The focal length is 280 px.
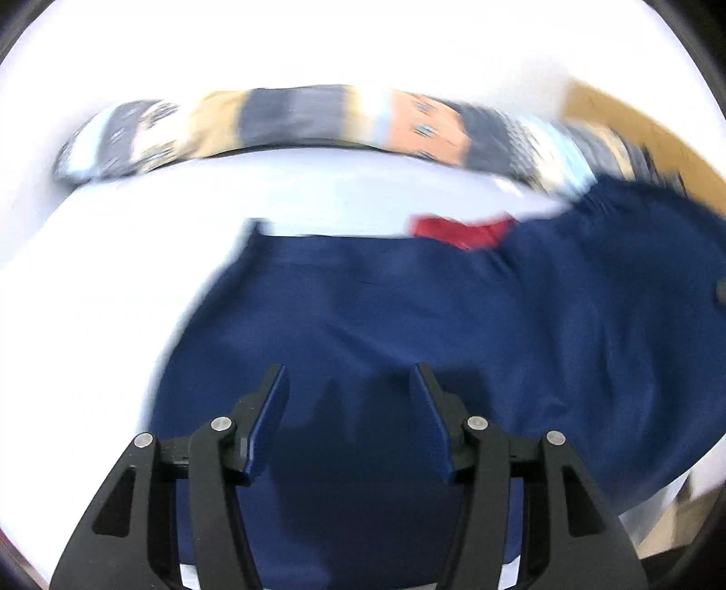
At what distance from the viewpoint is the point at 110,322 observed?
0.21m

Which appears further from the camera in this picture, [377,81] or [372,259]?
[377,81]

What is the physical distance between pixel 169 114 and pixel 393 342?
634 mm

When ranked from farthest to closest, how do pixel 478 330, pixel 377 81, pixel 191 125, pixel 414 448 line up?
pixel 377 81, pixel 191 125, pixel 478 330, pixel 414 448

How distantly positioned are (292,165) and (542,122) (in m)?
0.75

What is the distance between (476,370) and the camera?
7.82 inches

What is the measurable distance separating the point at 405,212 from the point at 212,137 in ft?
1.37

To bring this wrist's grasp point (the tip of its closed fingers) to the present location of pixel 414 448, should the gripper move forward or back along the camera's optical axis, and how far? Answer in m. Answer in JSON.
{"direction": "forward", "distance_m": 0.033}

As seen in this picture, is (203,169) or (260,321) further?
(203,169)

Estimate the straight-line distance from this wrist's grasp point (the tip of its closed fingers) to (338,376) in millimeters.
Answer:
69

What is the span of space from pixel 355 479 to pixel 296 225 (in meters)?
0.27

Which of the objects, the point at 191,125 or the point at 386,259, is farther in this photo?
the point at 191,125

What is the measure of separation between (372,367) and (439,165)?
0.47 m

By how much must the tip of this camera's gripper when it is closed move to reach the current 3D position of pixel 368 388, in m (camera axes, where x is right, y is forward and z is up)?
(0.014, 0.060, -0.029)

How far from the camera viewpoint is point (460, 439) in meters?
0.07

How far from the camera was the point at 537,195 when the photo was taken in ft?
1.60

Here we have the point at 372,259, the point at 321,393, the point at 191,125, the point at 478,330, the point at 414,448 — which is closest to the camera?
the point at 414,448

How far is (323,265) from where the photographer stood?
0.27 m

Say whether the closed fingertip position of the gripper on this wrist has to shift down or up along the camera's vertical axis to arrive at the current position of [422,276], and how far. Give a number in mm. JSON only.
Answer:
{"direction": "up", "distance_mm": 56}

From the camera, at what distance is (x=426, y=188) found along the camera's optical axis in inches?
16.66

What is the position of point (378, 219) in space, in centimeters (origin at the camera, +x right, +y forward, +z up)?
(3.8, 34.3, 9.9)

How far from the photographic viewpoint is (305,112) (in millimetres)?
437

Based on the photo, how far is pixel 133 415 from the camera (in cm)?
15.8

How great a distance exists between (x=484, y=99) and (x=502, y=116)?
1.800 ft

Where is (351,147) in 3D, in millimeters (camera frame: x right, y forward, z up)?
(6, 509, 306)

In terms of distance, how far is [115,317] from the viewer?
216mm

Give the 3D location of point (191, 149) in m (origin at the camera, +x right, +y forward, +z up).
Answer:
(-0.327, 0.454, 0.310)
